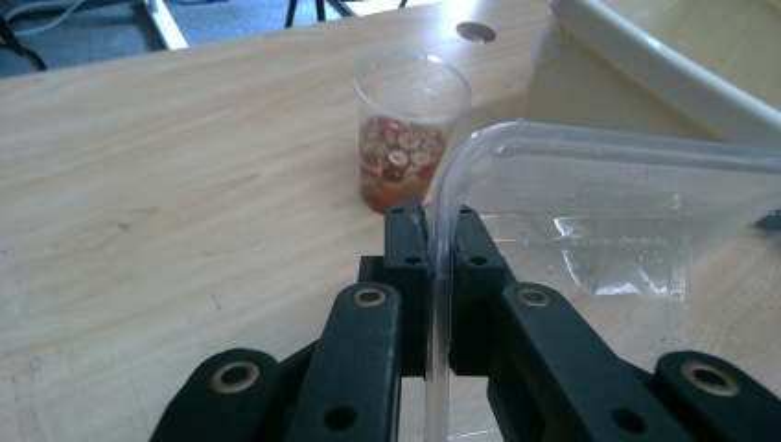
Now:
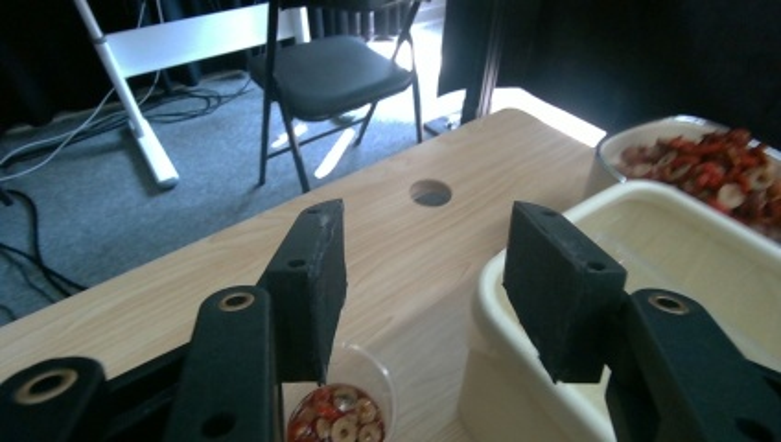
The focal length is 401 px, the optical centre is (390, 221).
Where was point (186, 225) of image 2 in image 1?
hidden
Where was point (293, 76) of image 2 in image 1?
out of view
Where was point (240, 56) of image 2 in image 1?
out of view
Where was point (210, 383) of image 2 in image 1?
on the gripper
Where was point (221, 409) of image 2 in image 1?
on the gripper
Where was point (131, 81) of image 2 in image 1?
out of view
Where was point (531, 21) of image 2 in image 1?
out of view
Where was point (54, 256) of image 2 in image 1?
hidden
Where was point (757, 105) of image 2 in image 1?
out of view
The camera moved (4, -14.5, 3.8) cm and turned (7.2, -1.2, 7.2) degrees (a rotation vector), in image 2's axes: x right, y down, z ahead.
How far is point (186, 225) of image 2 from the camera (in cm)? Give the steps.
Match in image 1: hidden, so can't triangulate
Estimated depth ≈ 126.8 cm
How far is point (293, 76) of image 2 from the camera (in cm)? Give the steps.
Match in image 1: out of view, so can't triangulate
Estimated depth ≈ 102.2 cm
